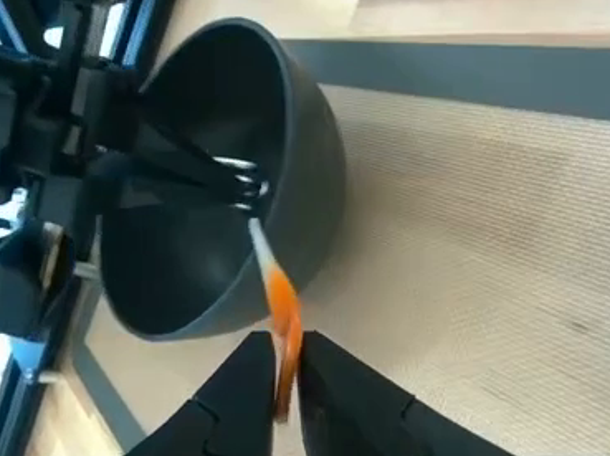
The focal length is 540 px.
Query: Relative to the TCP, is the dark bowl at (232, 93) off to the right?
[a] No [b] Yes
Result: a
Query: Robot, how far forward along the gripper's axis is the dark bowl from your fingertips?
[a] 14.4 inches [b] 7.9 inches [c] 26.2 inches [d] 47.7 inches
Result: b
